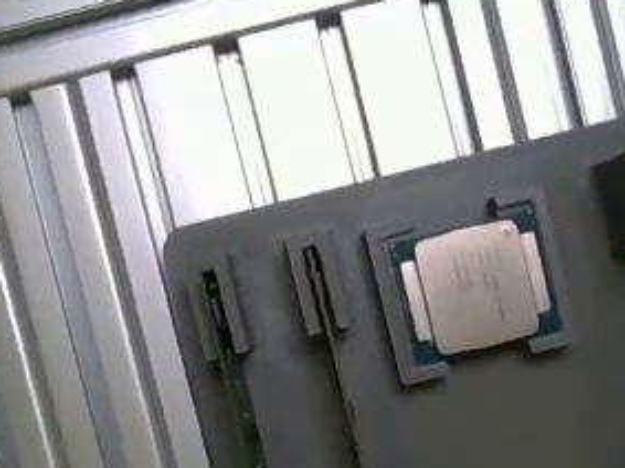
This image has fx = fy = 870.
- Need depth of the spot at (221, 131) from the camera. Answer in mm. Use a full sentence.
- From where the picture was taken, the spot at (221, 131) is about 335 mm away.
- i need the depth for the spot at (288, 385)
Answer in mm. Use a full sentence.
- The camera is separated from the spot at (288, 385) by 318 mm.
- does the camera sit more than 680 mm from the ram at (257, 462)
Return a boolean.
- False
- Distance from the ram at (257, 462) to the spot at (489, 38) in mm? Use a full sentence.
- A straight line from the spot at (489, 38) to the ram at (257, 462) would be 181 mm long.
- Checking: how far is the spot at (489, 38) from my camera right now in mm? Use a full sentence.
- Looking through the camera, the spot at (489, 38) is about 341 mm away.
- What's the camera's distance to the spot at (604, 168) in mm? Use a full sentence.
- From the viewpoint of this photo, the spot at (604, 168) is 317 mm away.
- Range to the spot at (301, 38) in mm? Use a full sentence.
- The distance from the camera to the spot at (301, 38) comes out to 339 mm.
